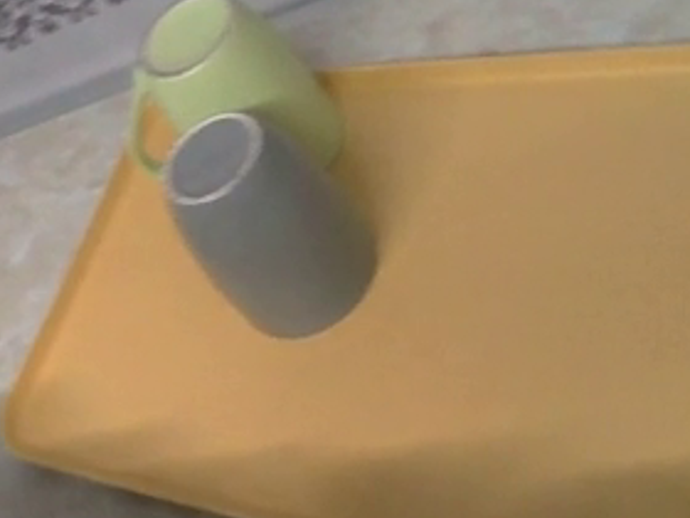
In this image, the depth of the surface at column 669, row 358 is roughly 0.416 m.
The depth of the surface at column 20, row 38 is 0.699 m.
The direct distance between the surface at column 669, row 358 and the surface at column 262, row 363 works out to 0.194 m.
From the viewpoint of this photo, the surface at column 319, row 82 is 0.591 m away.
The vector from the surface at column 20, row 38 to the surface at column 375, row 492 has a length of 0.452 m.
